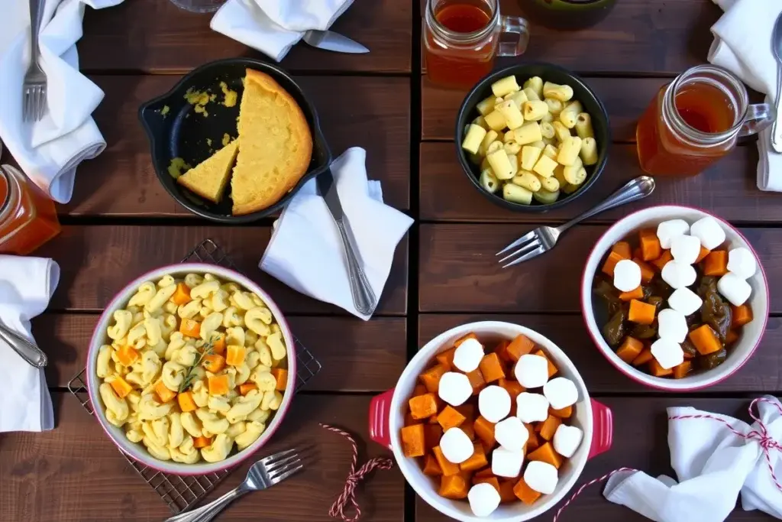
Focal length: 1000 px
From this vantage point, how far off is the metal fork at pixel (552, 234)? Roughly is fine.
around 105 centimetres

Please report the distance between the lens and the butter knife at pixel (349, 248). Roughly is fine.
around 104 centimetres

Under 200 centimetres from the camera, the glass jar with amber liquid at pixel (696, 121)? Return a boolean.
true

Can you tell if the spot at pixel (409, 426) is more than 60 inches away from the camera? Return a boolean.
false

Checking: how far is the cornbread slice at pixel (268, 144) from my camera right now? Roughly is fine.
around 105 centimetres

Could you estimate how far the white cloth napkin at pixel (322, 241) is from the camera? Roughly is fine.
around 105 centimetres

